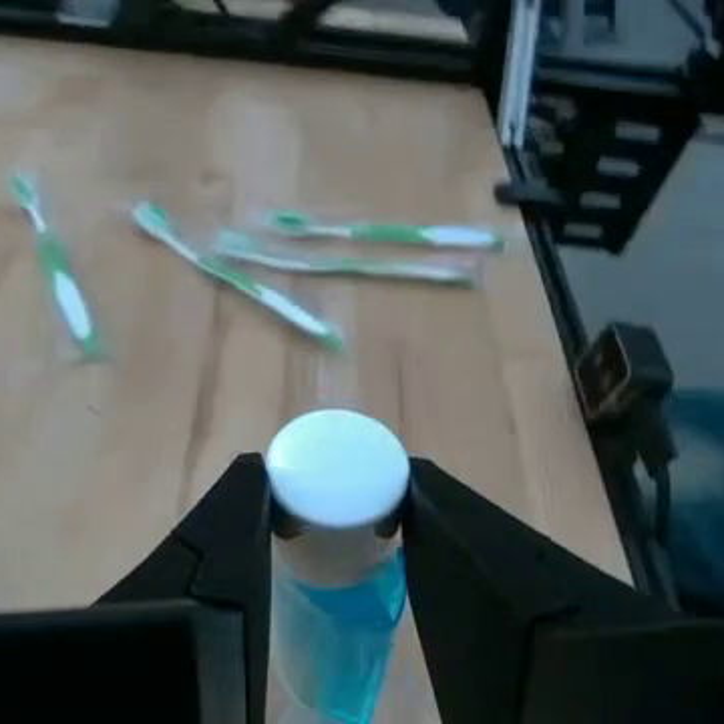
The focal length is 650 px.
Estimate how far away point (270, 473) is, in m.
0.101
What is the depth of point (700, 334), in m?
1.695
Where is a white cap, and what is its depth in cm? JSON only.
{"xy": [336, 483], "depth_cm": 9.9}
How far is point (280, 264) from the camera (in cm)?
45.9
